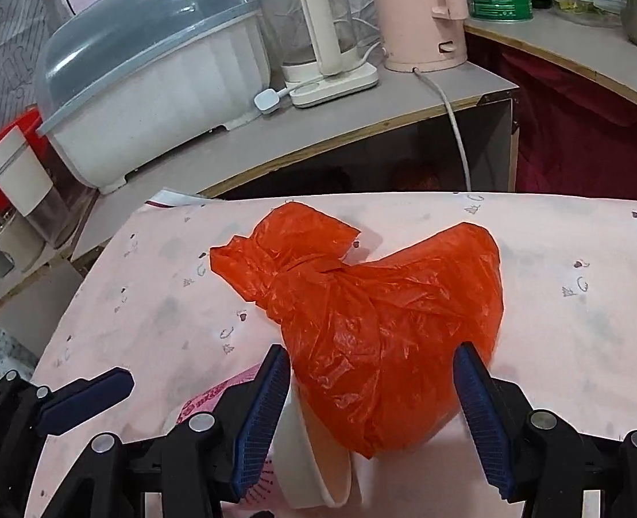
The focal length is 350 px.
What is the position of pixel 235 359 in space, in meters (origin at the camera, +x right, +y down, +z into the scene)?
(-0.053, 0.061, 0.212)

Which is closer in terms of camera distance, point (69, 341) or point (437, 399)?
point (437, 399)

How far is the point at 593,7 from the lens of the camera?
37.5 centimetres

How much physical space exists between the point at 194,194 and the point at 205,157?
0.10m

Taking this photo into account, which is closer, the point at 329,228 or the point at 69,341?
the point at 329,228

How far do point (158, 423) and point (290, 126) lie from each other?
403 mm

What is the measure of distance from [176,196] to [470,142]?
1.451ft

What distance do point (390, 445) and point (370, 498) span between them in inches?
1.58

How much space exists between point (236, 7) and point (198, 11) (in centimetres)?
6.6

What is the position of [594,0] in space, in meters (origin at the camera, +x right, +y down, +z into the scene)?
(0.457, -0.468, 0.353)

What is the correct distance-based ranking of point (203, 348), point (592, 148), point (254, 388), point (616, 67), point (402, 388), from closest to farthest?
1. point (254, 388)
2. point (402, 388)
3. point (203, 348)
4. point (616, 67)
5. point (592, 148)

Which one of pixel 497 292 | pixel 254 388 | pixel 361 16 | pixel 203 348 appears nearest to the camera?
pixel 254 388

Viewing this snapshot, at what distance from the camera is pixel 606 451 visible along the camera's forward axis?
0.06 meters

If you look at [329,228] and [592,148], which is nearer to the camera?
[329,228]

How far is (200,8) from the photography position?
0.41 meters

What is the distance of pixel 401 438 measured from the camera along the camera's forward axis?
0.12 meters

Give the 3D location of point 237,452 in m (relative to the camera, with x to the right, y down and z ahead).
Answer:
(-0.020, 0.044, 0.072)

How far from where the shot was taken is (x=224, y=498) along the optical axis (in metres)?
0.07

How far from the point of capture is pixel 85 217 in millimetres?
514

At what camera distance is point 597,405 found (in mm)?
118

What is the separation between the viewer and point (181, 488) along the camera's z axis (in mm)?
57

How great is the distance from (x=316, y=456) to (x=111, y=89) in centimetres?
52.1

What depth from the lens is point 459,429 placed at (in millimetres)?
141
